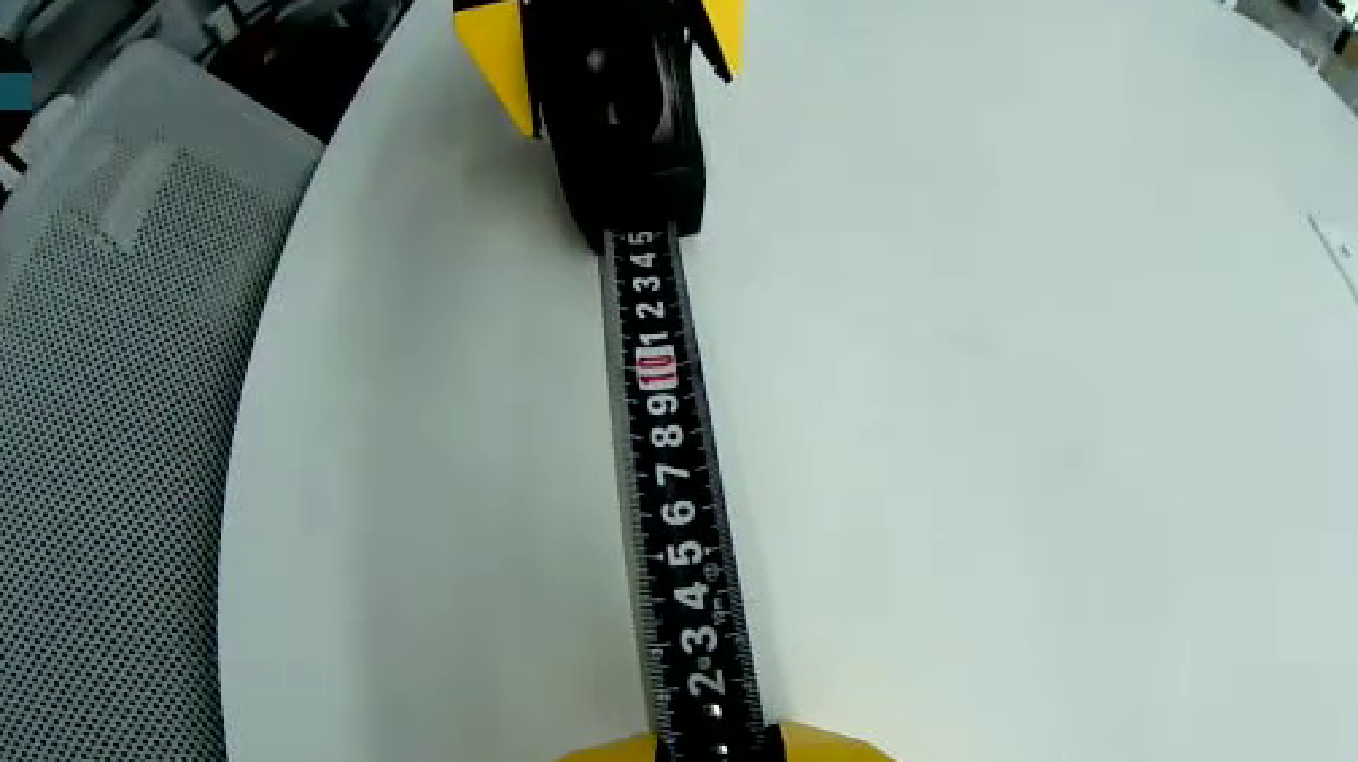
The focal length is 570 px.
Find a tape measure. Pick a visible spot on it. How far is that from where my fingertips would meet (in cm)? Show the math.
Where the fingertips would meet: pixel (741, 728), depth: about 12.5 cm
Tape measure: pixel (691, 615), depth: about 12.4 cm
Ahead = object depth - fingertip depth = 12.4 - 12.5 = -0.1 cm
Right of the fingertips: about -1.1 cm
Down from the fingertips: about -2.9 cm
Total distance = sqrt(ahead^2 + right^2 + down^2) = sqrt((-0.1)^2 + (-1.1)^2 + (-2.9)^2) = 3.1 cm
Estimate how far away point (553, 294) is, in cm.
17.3
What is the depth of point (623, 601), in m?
0.139
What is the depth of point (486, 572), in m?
0.144
